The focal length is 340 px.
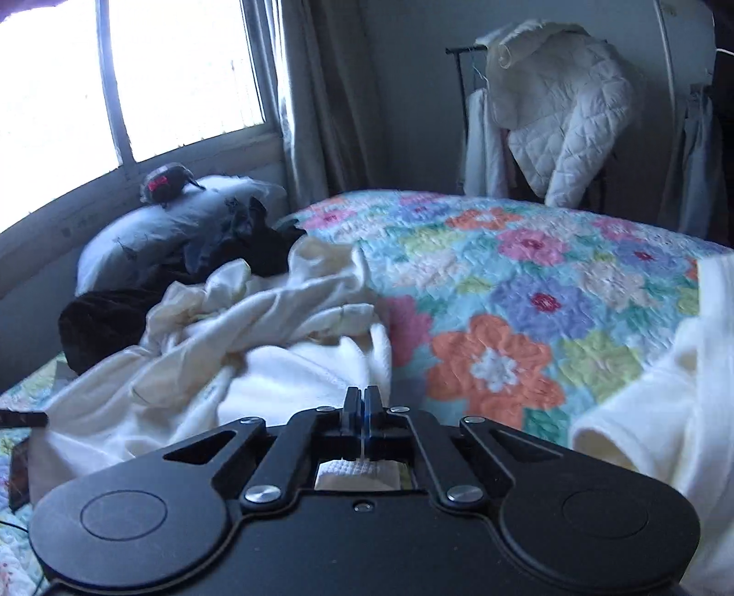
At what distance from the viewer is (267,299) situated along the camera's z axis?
38.4 centimetres

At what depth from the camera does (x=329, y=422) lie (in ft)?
0.323

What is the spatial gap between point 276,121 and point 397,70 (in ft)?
2.081

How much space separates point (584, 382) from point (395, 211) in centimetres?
68.9

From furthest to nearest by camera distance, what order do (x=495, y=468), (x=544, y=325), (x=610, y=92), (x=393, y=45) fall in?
(x=393, y=45) → (x=610, y=92) → (x=544, y=325) → (x=495, y=468)

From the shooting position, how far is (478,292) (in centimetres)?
49.6

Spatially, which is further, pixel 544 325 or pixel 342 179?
pixel 342 179

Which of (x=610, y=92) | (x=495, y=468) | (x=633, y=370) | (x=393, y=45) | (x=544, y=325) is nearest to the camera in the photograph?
(x=495, y=468)

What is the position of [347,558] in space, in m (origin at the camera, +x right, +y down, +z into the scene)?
(-0.002, 0.037, 0.042)

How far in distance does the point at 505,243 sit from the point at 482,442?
2.054 feet

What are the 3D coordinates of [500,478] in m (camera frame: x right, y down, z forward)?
(0.030, 0.035, 0.064)

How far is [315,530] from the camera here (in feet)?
0.158

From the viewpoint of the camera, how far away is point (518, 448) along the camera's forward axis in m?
0.075

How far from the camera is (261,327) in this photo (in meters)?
0.371

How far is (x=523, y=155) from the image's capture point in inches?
37.85

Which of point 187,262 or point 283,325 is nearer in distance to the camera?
point 283,325

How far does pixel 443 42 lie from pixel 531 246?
121.0 cm

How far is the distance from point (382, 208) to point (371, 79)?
981mm

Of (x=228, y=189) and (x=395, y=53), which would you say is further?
(x=395, y=53)

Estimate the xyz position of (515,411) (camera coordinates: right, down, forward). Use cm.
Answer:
(15.4, 9.5, 31.0)

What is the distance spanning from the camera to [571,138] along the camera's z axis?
2.507 ft

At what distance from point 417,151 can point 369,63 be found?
547 mm

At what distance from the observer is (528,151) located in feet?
3.086
